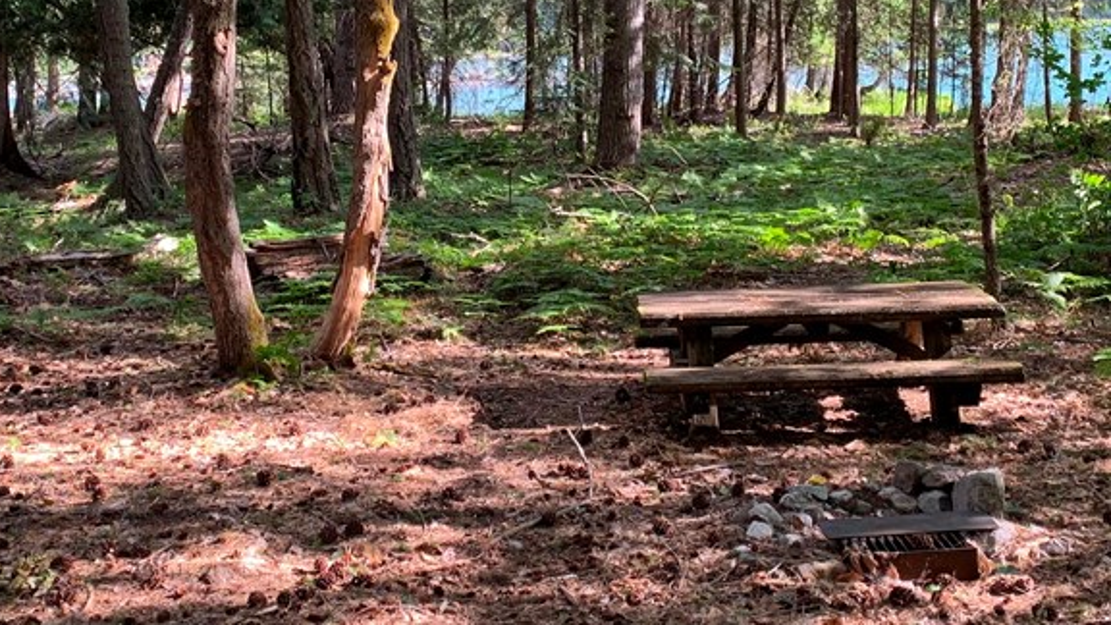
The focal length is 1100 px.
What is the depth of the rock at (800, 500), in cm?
496.9
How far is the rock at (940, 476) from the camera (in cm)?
502.7
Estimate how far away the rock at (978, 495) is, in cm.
478.5
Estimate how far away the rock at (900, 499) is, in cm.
500.4
